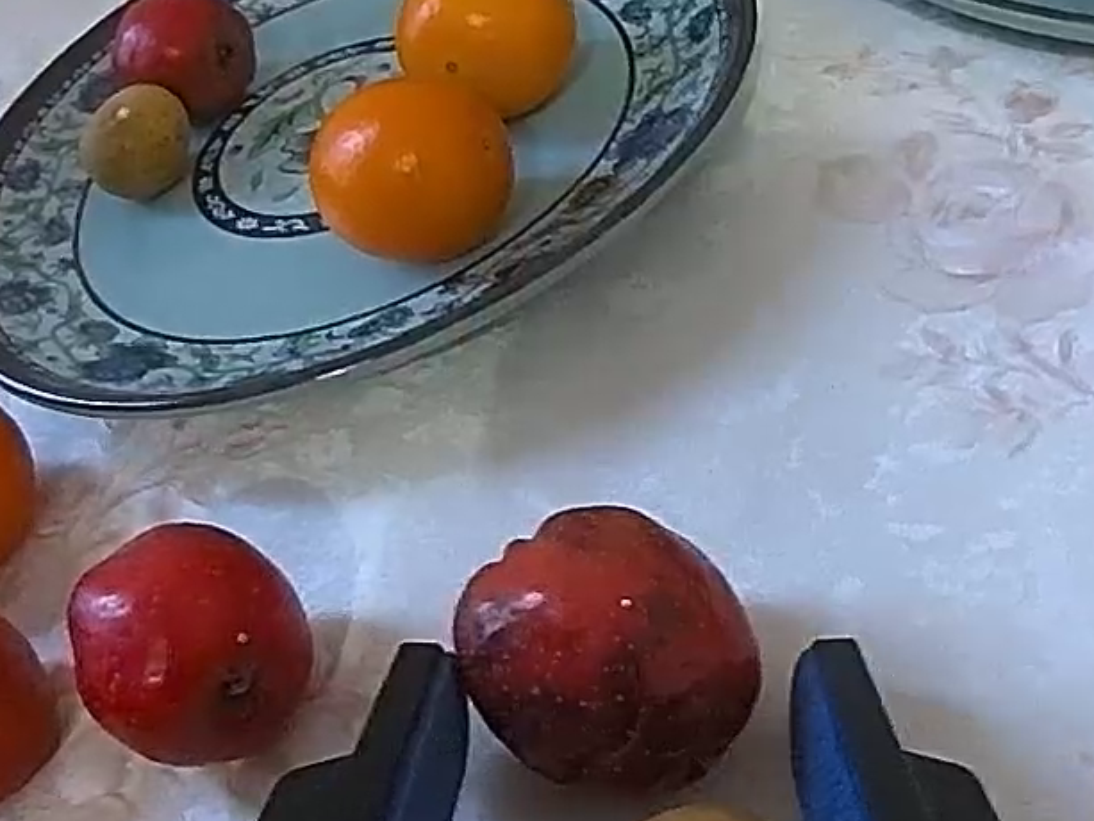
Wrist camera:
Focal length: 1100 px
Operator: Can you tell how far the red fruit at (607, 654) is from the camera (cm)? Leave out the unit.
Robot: 11.0
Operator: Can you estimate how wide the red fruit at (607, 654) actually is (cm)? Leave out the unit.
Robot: 3.0
